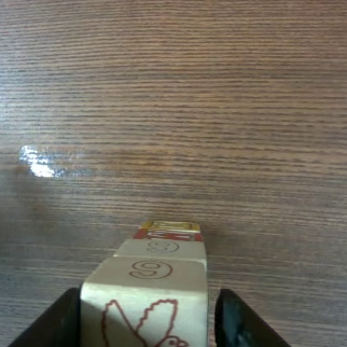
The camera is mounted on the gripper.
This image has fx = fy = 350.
How far are the fingers' ends from the tower seen at (145, 306), in cm? Reply in plain English.
Distance from the fingertips to the tower seen at (145, 306): 1.5 centimetres.
